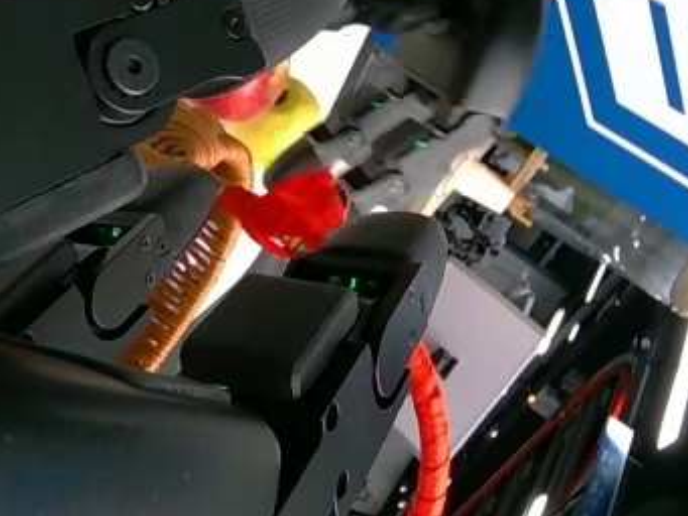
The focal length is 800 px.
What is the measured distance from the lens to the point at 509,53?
0.38 meters

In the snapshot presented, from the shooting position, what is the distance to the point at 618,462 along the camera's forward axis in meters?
4.49

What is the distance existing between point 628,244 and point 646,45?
2.047ft

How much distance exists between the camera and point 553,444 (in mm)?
5147

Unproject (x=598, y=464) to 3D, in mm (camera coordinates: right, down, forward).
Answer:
(1354, 1102, 4462)

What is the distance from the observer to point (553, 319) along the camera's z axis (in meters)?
5.42

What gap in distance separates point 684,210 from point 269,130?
89.7 centimetres

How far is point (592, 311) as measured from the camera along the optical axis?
542.4 centimetres

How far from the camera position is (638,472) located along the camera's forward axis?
4.47m

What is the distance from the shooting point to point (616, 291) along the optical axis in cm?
539.5

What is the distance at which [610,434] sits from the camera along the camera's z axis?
14.930ft

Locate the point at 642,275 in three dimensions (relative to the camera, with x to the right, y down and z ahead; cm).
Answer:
(56.9, 3.0, 157.7)

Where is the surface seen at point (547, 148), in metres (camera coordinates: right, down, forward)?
(0.315, -0.173, 1.258)

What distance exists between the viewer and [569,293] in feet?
17.99

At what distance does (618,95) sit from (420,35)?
2.750 ft
